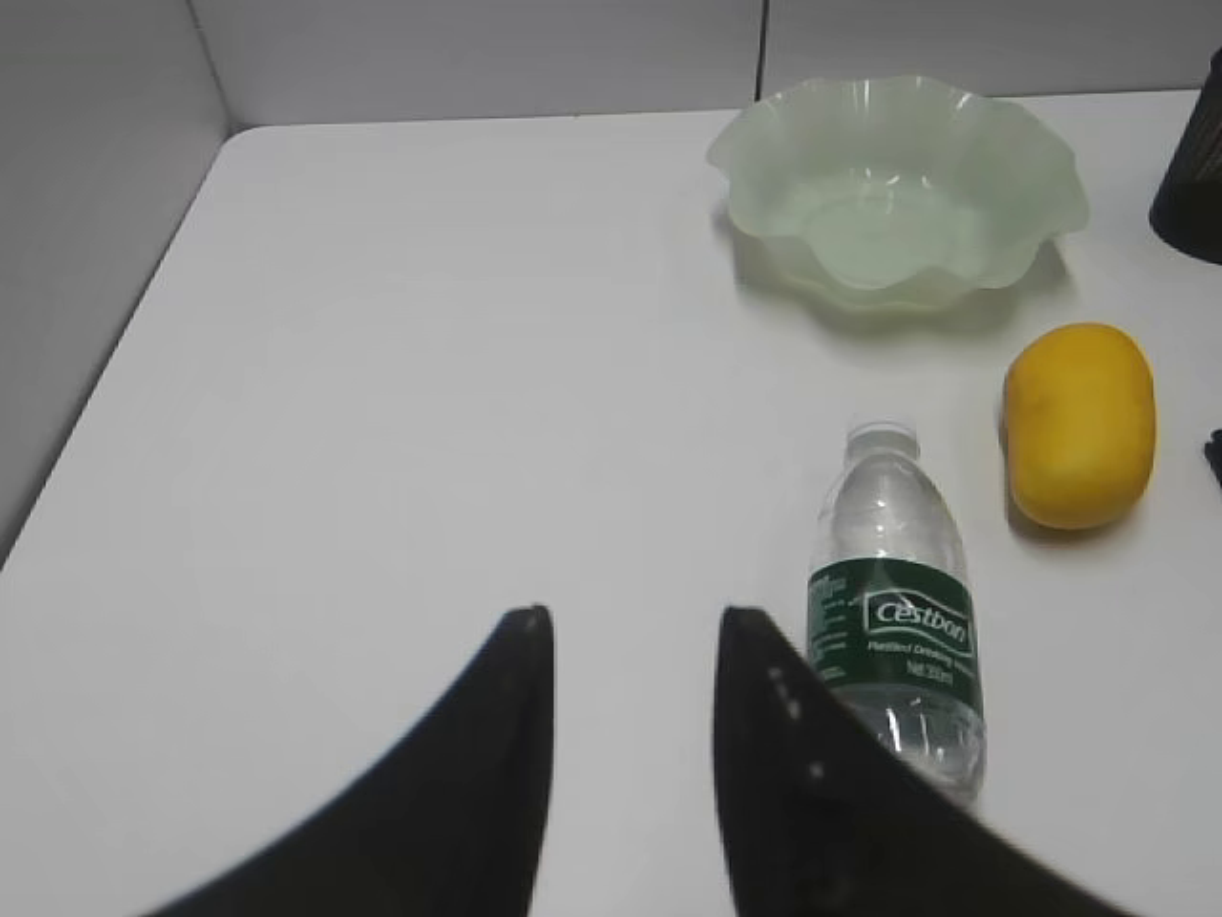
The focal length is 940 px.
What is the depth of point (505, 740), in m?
0.085
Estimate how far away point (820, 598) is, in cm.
36.2
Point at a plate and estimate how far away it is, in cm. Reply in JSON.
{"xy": [898, 180], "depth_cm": 61.3}
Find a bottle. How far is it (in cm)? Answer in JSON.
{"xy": [898, 619], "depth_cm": 33.8}
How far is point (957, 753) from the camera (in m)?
0.317
